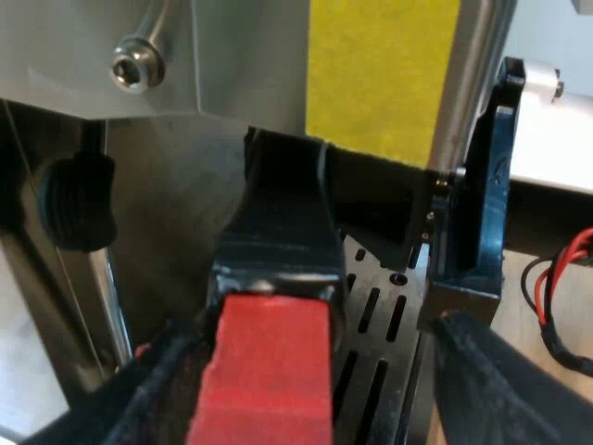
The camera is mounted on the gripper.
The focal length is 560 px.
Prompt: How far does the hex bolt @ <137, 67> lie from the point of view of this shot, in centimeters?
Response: 11.5

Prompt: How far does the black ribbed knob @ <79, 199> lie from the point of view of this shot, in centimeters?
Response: 16.4

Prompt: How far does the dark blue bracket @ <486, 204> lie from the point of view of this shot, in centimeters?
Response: 17.0

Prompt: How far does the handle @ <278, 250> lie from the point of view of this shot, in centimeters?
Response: 11.3

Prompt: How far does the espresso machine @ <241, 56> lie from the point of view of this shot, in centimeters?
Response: 11.2

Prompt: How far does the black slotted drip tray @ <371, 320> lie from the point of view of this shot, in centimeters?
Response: 30.6

